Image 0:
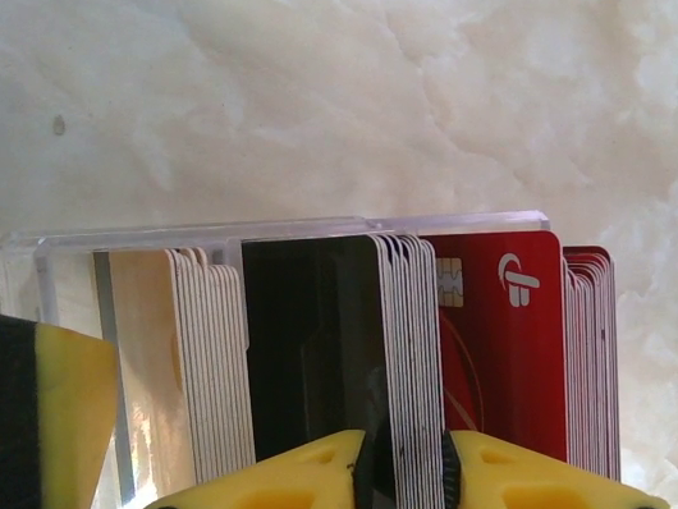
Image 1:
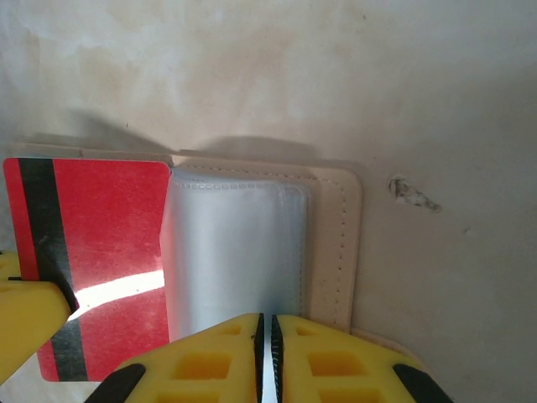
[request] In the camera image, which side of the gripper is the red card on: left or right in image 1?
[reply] Left.
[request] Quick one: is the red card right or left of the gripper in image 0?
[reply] Right.
